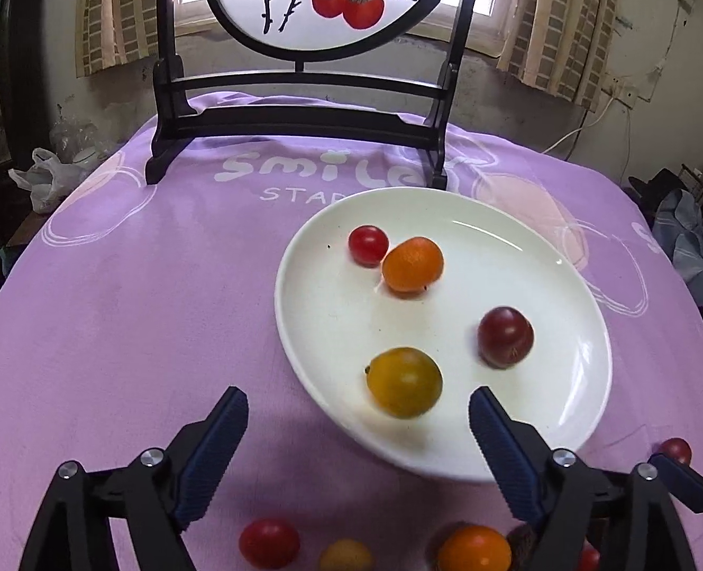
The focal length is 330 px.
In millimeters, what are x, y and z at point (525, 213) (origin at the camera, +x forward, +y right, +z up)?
(339, 204, 88)

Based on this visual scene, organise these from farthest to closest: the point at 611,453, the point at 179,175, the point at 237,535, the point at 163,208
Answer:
1. the point at 179,175
2. the point at 163,208
3. the point at 611,453
4. the point at 237,535

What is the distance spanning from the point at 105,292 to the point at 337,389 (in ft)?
0.677

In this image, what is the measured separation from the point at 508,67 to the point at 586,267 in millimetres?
710

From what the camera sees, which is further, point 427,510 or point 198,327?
point 198,327

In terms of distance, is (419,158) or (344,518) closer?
(344,518)

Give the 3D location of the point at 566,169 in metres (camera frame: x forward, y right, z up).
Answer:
(0.445, 0.367, 0.206)

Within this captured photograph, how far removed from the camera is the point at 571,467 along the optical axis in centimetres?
6.0

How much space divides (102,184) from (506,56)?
0.939 m

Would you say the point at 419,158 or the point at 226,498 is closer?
the point at 226,498

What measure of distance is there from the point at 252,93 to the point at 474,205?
905 millimetres

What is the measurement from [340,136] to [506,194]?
215mm

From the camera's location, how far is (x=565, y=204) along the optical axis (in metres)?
0.368

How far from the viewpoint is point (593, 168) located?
3.007 feet

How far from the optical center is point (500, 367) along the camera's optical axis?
0.676 ft

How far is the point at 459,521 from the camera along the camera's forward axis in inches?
5.55

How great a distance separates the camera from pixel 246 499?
0.141m

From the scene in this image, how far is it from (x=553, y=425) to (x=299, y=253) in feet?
0.697

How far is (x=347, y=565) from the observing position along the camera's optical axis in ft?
0.360

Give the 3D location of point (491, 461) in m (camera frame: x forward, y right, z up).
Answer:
(0.085, 0.045, -0.055)

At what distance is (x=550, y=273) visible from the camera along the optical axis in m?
0.260

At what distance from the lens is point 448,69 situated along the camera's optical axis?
0.952ft

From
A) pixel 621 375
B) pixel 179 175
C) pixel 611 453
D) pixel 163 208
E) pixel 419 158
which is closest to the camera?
pixel 611 453
